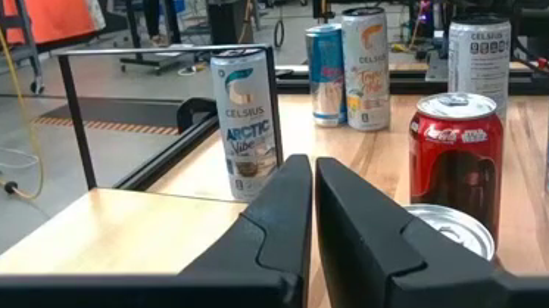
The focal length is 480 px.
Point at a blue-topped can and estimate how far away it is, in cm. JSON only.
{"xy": [326, 36], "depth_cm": 61.6}
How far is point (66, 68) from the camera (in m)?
0.425
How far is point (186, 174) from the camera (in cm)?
56.9
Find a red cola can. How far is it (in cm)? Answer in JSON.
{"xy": [457, 130], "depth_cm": 32.1}
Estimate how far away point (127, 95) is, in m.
3.946
